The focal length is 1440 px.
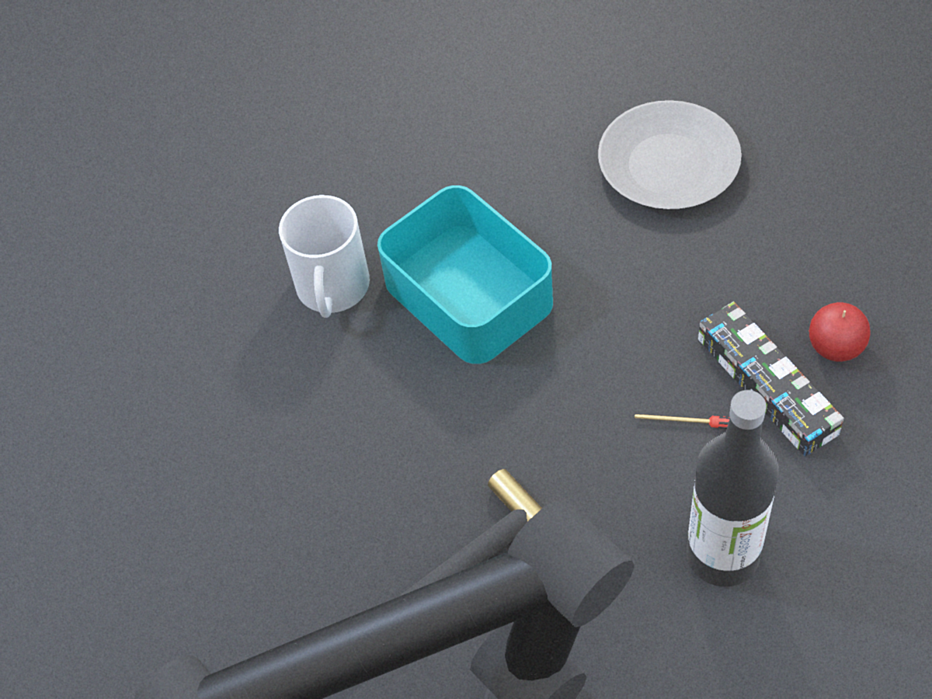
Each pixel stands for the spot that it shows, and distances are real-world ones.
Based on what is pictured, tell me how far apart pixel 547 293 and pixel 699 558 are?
365 millimetres

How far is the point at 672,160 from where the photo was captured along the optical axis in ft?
5.900

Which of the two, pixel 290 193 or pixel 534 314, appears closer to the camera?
pixel 534 314

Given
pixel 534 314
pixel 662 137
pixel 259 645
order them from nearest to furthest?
pixel 259 645 → pixel 534 314 → pixel 662 137

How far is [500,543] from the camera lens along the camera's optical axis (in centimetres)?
151.1

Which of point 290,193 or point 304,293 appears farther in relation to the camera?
point 290,193

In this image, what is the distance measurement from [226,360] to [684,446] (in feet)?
1.769

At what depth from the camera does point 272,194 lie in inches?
71.73

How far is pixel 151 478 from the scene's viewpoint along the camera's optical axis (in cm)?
160.9

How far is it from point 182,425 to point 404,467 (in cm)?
26.4

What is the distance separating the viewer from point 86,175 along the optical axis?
6.111 feet

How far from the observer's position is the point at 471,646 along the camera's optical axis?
4.830ft

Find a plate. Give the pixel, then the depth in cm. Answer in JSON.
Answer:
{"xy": [669, 154], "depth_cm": 180.3}

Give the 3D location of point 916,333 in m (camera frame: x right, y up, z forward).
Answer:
(0.511, 0.018, 1.638)

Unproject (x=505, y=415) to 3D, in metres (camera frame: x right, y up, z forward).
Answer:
(0.045, -0.074, 1.619)

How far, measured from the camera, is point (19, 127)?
6.294ft

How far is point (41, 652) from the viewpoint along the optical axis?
4.935 feet

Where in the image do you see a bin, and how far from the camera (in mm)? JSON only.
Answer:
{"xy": [467, 273], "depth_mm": 1727}

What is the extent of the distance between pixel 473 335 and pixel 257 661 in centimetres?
49.7
